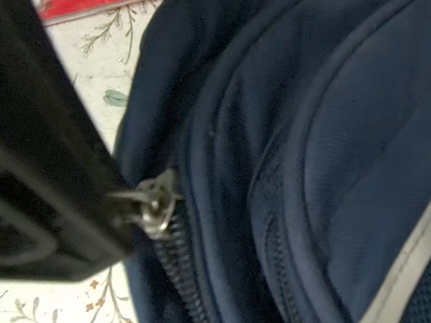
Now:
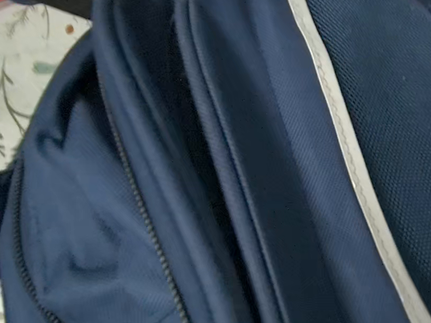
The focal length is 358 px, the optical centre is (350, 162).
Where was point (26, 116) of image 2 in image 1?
hidden
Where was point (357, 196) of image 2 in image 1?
out of view
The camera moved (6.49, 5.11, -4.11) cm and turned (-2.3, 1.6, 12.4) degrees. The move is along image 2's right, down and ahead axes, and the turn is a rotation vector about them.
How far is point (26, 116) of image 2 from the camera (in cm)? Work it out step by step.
In image 1: hidden, so can't triangulate
Depth by eye: about 24.7 cm
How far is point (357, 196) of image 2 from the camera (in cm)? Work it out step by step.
In image 1: out of view, so can't triangulate
Depth by eye: about 11.9 cm
